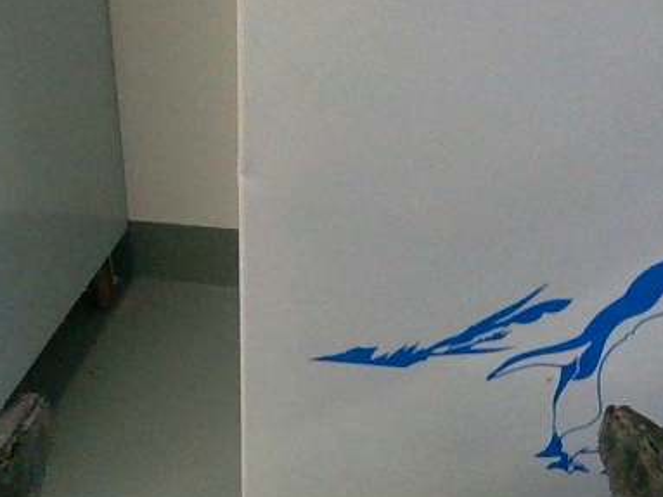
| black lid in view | False. |
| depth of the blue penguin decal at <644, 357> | 309 millimetres. |
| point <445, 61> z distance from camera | 253 millimetres. |
